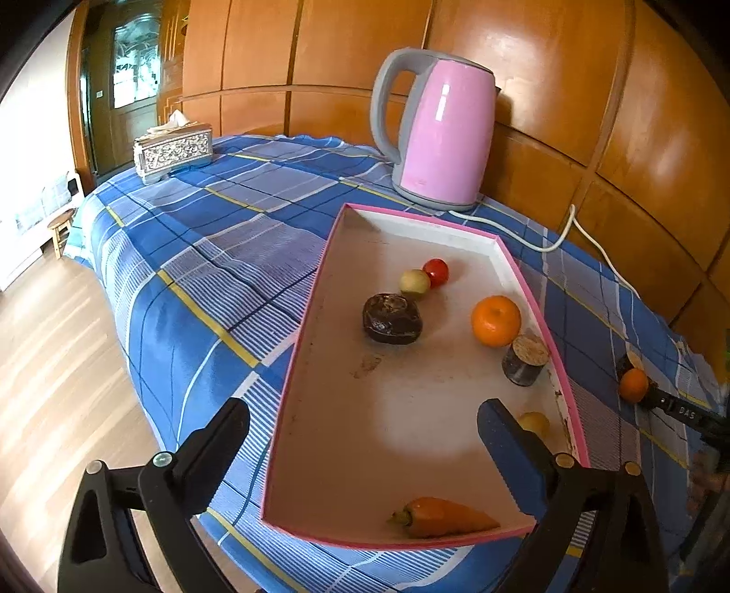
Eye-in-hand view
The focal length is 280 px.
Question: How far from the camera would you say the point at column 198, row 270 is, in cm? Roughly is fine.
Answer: 24cm

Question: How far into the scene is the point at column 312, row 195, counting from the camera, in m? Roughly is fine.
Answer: 0.38m

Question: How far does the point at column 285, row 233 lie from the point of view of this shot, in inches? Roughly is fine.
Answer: 12in

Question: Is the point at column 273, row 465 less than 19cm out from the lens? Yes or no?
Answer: Yes

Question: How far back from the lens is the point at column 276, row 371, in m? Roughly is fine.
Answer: 0.18m

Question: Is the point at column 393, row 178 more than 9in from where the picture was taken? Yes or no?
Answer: Yes

